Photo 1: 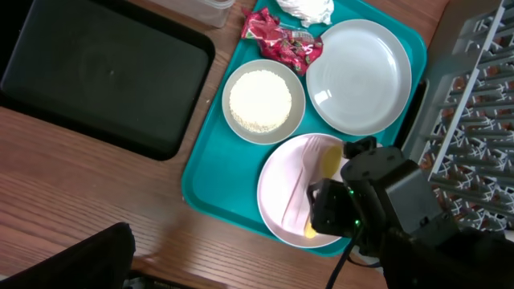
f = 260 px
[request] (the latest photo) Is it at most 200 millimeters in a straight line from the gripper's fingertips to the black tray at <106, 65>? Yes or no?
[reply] no
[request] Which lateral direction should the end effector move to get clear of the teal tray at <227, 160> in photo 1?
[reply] right
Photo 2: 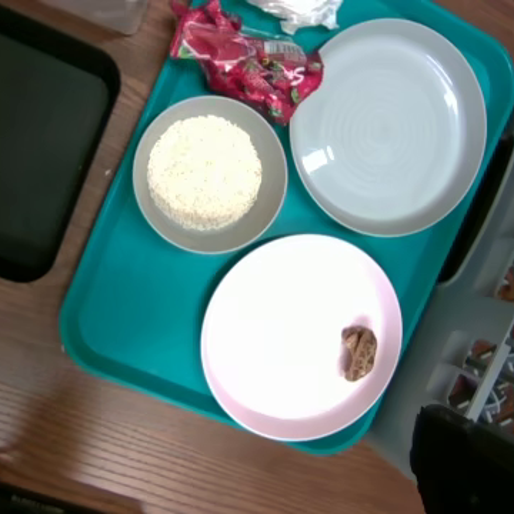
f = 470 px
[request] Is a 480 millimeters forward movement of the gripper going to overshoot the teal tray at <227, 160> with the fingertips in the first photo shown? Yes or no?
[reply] yes
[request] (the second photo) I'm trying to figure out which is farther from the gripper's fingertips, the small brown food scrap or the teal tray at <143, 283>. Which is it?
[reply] small brown food scrap
